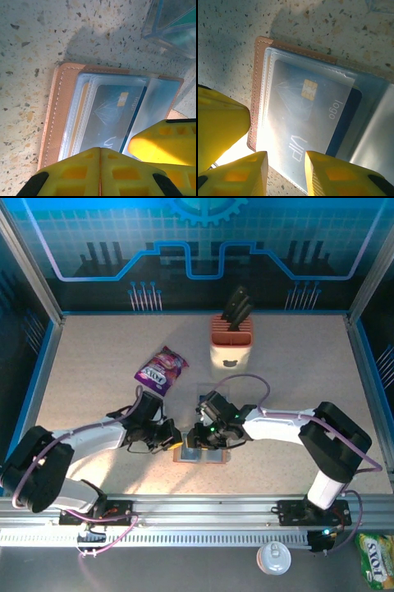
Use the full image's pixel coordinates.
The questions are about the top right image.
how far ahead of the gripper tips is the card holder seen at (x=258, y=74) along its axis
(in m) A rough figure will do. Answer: approx. 0.05 m
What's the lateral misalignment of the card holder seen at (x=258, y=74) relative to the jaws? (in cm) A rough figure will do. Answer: 2 cm left
